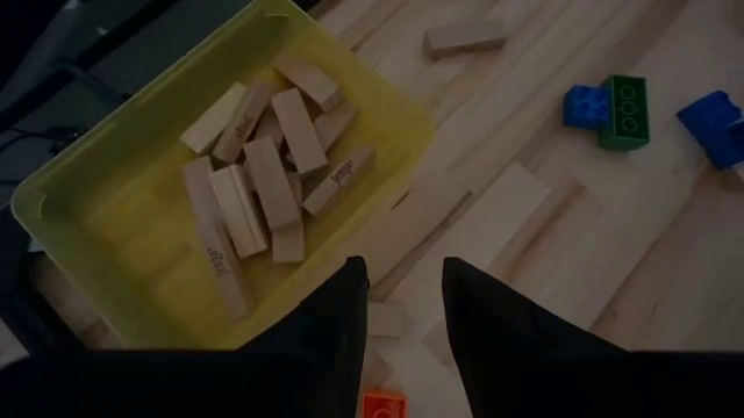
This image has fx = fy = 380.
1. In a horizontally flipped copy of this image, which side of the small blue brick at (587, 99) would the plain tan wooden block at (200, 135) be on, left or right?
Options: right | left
right
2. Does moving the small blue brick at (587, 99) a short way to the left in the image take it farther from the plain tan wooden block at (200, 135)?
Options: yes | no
no
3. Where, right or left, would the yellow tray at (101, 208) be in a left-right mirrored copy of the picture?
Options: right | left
right
